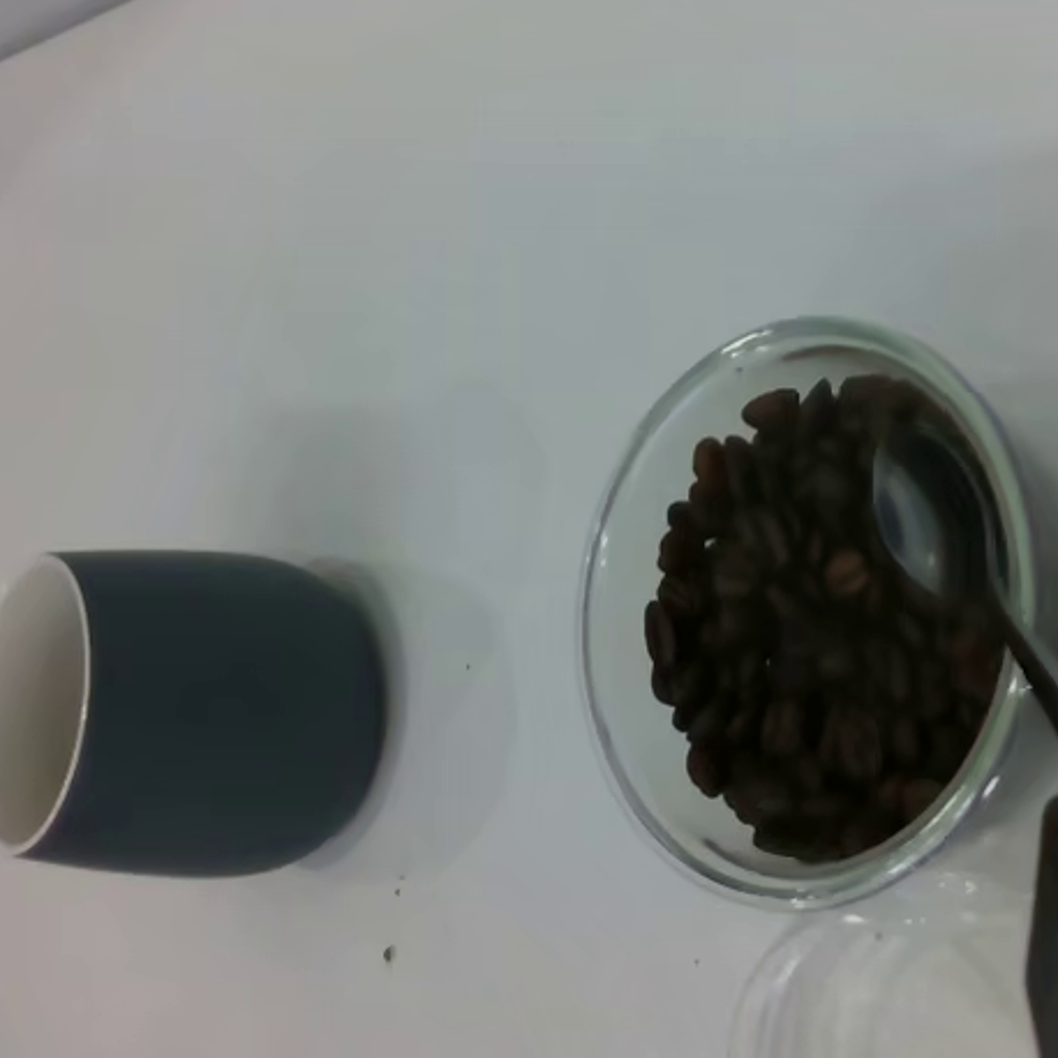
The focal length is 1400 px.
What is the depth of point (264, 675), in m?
0.38
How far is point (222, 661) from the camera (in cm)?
36.9
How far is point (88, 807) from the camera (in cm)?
34.8
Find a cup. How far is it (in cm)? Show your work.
Location: (179, 721)
Endpoints: (176, 553), (176, 874)
Apparent size = 874 − 553 = 321 px
Real size ≈ 8.7 cm
Depth = focal length × real size ÷ apparent size = 1400 × 8.7 ÷ 321 = 37.9 cm
